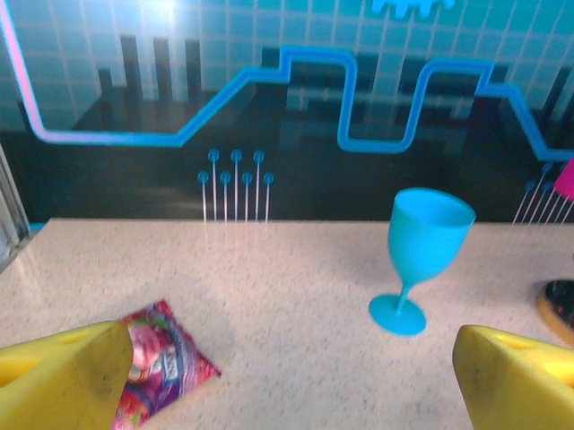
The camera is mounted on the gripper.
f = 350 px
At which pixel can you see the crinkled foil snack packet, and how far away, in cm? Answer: (157, 372), 33.7 centimetres
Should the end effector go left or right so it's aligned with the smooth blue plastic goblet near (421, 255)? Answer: Right.
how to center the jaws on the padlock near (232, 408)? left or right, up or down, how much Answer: No padlock in view.
